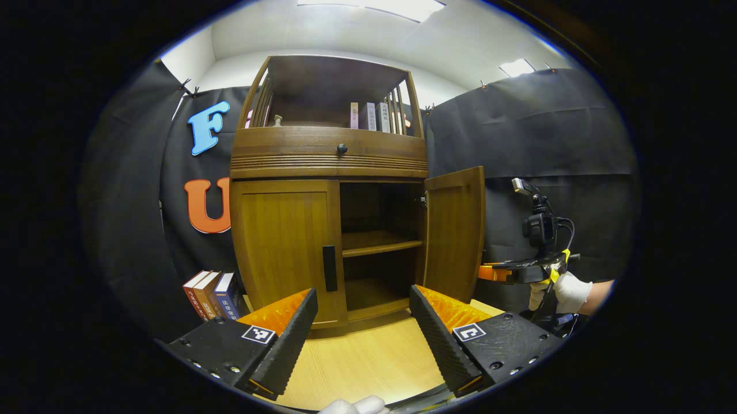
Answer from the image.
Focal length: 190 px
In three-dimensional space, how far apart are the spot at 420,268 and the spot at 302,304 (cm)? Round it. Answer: 51 cm.
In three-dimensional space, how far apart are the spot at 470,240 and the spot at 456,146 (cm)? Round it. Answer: 97 cm.
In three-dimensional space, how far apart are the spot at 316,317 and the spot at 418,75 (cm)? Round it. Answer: 202 cm.
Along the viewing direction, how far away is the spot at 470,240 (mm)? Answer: 368 mm.
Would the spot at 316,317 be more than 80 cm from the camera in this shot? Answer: No.
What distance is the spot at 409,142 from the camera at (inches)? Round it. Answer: 20 in.
